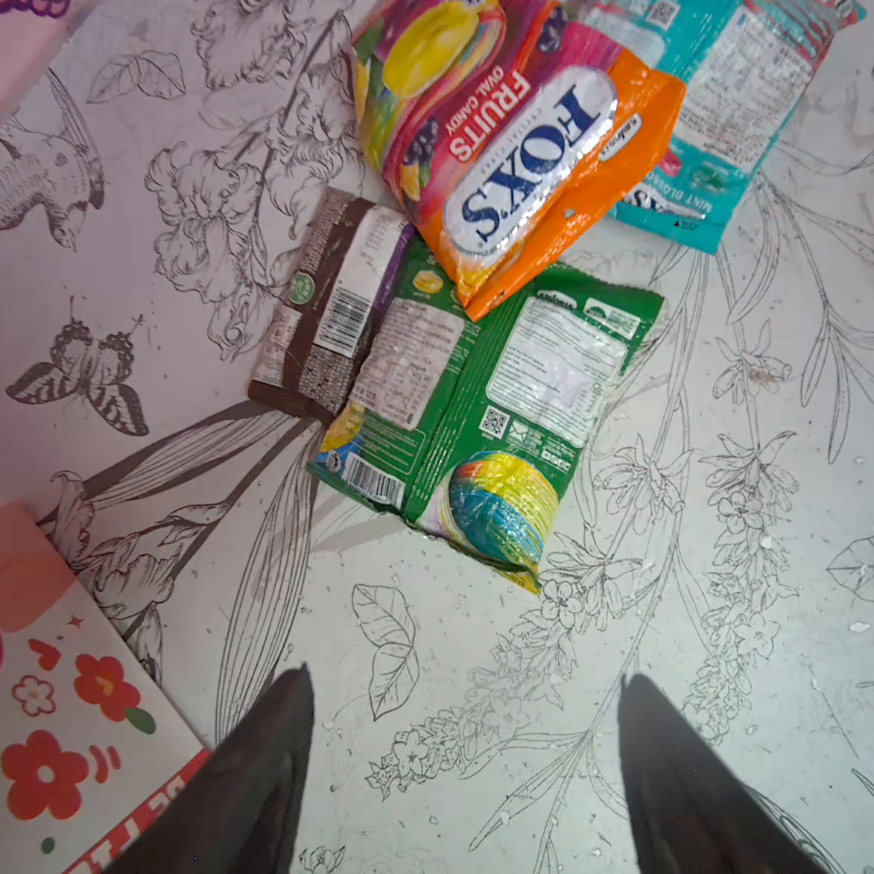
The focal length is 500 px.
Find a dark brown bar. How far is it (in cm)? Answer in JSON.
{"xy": [317, 302], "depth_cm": 27.1}
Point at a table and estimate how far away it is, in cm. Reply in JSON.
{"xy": [820, 677], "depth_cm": 24.5}
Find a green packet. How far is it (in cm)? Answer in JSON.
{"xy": [472, 413], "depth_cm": 24.6}
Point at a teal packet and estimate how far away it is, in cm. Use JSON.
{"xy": [727, 96], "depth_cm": 25.1}
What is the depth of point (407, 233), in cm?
27.4
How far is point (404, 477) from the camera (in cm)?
24.6
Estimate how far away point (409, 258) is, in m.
0.277
